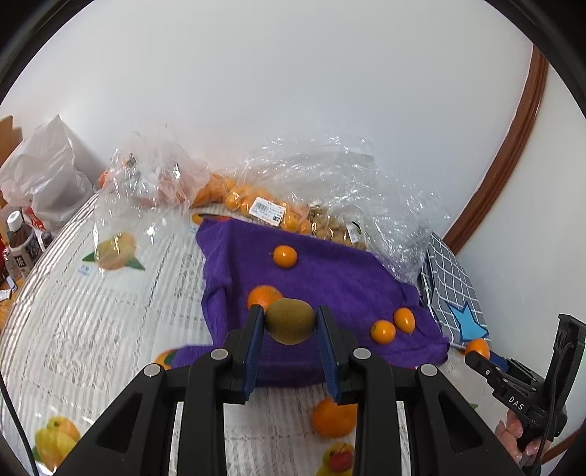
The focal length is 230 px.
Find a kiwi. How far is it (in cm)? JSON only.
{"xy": [289, 320], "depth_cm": 11.1}
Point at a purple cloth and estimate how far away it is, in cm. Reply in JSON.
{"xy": [329, 278], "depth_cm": 34.6}
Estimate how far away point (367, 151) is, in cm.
44.7
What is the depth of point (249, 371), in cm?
7.2
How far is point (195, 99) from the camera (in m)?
0.325
